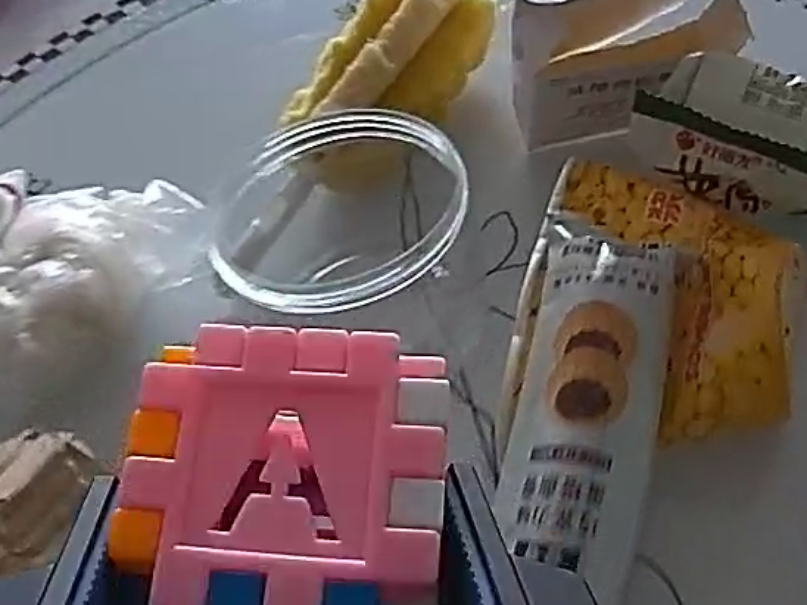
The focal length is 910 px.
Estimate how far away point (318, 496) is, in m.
0.10
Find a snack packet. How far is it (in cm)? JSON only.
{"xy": [737, 314], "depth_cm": 21.3}
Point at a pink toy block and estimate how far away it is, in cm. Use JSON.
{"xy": [302, 474], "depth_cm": 10.5}
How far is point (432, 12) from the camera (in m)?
0.34
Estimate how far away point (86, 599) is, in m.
0.09
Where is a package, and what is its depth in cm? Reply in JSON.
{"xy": [597, 36], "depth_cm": 26.2}
